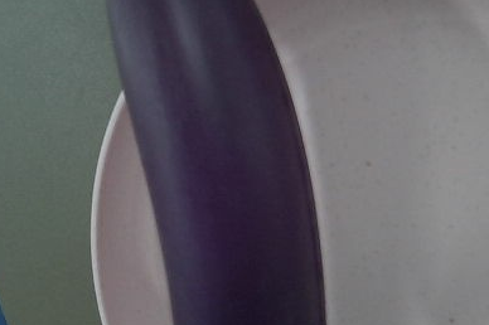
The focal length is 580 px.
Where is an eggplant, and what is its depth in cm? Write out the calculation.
Position in the image: (223, 275)
Edge pixels: (155, 218), (311, 191)
Apparent span = sqrt((311 - 155)**2 + (218 - 191)**2) = 158 px
Physical span ~ 3.5 cm
Distance = focal length * physical span / apparent span = 580 * 3.5 / 158 = 12.8 cm
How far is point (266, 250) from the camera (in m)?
0.119
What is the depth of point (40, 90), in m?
0.249
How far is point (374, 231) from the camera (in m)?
0.176
